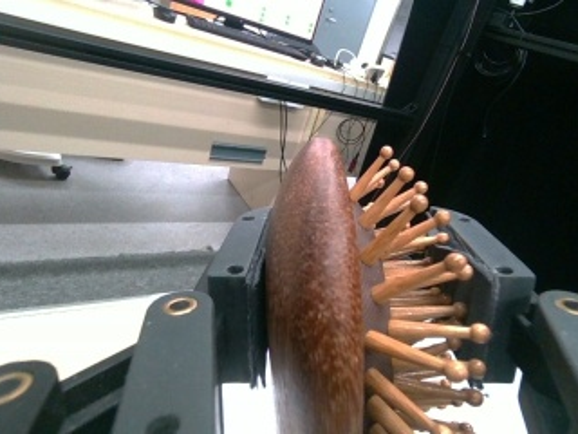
Along the viewing direction, how far away is the hairbrush at [327, 299]? Measure in meters. about 0.070m
Give the 3D distance separating the hairbrush at [327, 299] and the spot at pixel [132, 116]. Measure in meters. about 1.296m
Tell me if the spot at pixel [132, 116] is farther away than the spot at pixel [232, 147]. no
State how much farther from the camera the spot at pixel [470, 33] is than the spot at pixel [58, 18]. Measure in meters. about 0.165m
For this image, determine the depth of the spot at pixel [228, 163]. Measure in meters. about 1.460m
Camera-to-spot at pixel [336, 344] range? Measure in meters. about 0.067m
Estimate the distance between the camera and the spot at pixel [477, 248]. Measure in meters. about 0.088m
